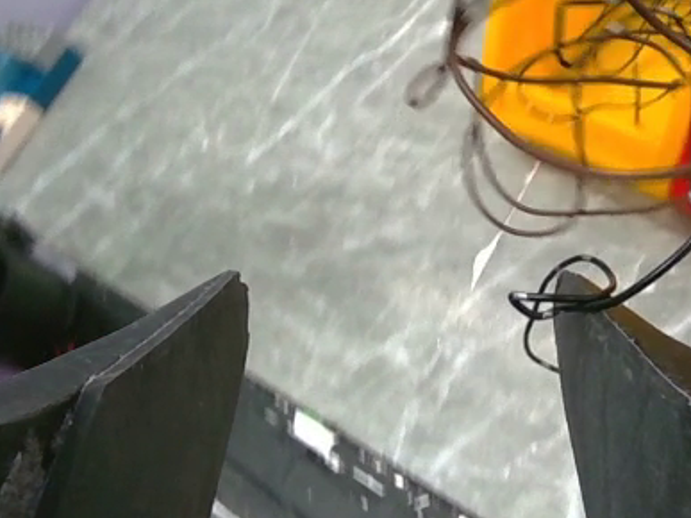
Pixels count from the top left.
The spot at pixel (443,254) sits 393 millimeters from the camera.
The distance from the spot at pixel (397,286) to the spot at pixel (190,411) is 286 millimeters.
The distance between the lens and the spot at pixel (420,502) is 341 millimeters.
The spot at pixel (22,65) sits 627 millimeters from the camera.
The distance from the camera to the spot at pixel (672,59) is 368 millimeters.
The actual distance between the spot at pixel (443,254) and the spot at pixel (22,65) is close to 440 millimeters.
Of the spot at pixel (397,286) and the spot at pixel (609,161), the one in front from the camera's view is the spot at pixel (609,161).
